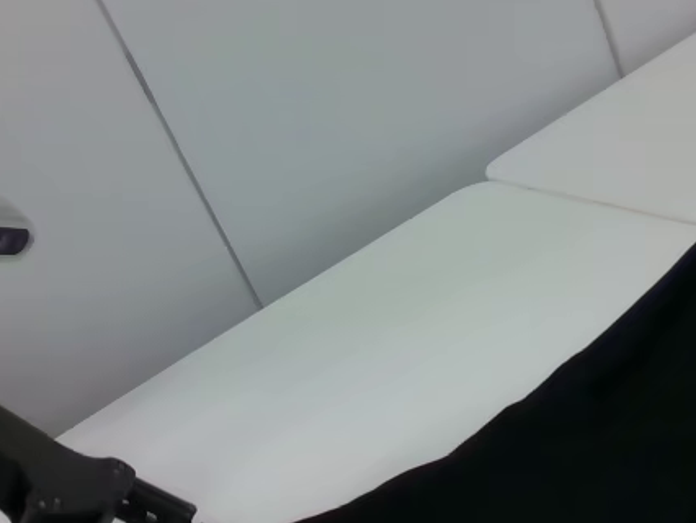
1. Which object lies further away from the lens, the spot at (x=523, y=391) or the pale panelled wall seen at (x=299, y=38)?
The pale panelled wall seen at (x=299, y=38)
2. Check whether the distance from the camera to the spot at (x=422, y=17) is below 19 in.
No
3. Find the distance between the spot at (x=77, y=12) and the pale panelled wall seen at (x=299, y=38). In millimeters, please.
186 mm
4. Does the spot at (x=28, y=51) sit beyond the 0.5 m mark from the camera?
Yes
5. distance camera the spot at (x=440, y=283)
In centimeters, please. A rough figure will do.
72 cm
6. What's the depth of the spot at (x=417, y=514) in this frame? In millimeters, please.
492 mm
